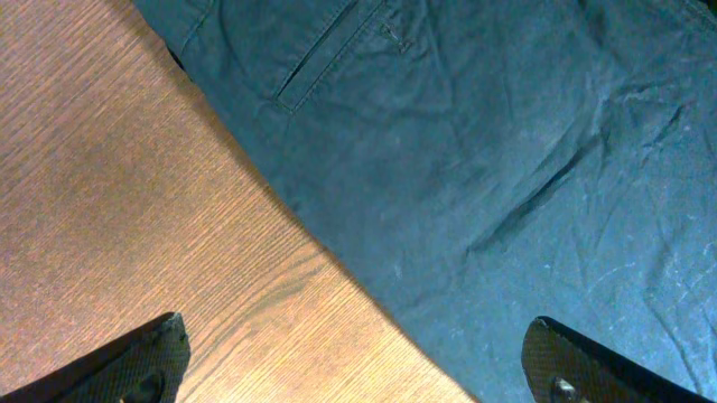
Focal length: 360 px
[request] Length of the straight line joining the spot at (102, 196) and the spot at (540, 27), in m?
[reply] Around 0.301 metres, point to point.
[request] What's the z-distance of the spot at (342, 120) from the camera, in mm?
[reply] Somewhere near 224 millimetres.
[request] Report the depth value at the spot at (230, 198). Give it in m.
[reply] Roughly 0.241 metres from the viewpoint.
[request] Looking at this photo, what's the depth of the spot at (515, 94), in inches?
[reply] Estimated at 9.3 inches.
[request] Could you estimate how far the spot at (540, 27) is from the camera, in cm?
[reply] Close to 23.1 centimetres.
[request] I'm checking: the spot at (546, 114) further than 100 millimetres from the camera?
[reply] yes
